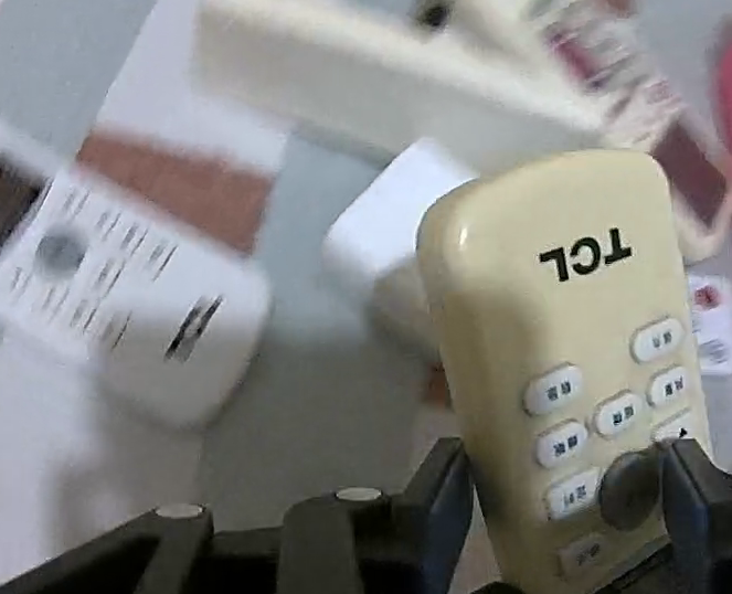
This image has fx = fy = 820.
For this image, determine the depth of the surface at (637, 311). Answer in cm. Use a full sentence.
Along the camera's viewing axis, the surface at (637, 311) is 14.2 cm out.

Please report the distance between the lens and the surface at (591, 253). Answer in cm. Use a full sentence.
From where the picture was taken, the surface at (591, 253) is about 13.8 cm away.

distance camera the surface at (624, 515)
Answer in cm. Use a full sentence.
From where the picture was taken, the surface at (624, 515) is about 14.2 cm away.

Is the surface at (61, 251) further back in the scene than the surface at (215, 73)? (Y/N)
N

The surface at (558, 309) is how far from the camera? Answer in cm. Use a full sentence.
From the viewpoint of this photo, the surface at (558, 309) is 13.6 cm away.

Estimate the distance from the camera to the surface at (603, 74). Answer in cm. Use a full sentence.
The camera is separated from the surface at (603, 74) by 28.6 cm.

